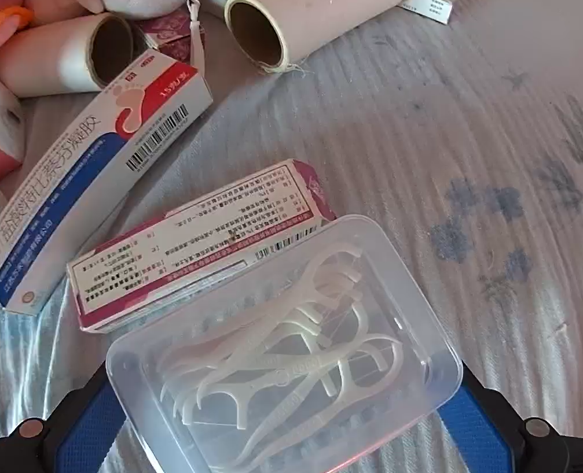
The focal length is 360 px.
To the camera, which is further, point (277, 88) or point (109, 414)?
point (277, 88)

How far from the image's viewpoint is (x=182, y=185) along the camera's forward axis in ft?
0.475

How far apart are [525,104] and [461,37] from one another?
0.194 feet

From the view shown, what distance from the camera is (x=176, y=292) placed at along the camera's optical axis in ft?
0.389

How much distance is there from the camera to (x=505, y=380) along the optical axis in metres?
0.118

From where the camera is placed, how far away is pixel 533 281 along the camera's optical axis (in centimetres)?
13.1

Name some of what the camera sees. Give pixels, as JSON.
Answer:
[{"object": "clear floss-pick box", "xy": [285, 368]}]

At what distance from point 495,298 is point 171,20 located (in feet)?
0.676

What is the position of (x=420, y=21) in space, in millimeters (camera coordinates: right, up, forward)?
(82, 138, 186)

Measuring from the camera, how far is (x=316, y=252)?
4.10 inches

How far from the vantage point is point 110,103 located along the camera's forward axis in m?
0.136

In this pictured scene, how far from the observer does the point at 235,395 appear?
90mm

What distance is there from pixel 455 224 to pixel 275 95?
0.336ft

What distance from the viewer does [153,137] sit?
0.452ft

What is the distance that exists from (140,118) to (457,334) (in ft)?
0.505

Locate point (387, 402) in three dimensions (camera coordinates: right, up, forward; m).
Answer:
(0.026, -0.045, 0.087)

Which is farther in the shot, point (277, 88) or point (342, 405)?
point (277, 88)

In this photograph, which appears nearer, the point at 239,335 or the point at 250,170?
the point at 239,335
